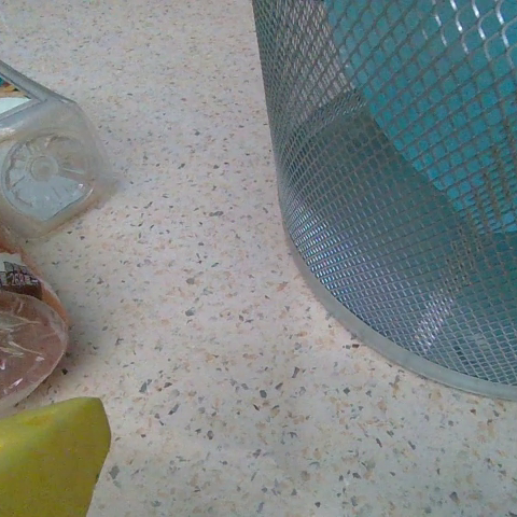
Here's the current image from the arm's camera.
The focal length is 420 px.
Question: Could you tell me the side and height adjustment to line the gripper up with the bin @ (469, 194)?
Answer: Right: 36 millimeters / up: 43 millimeters.

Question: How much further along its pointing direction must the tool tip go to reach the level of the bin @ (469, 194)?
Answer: 28 millimeters.

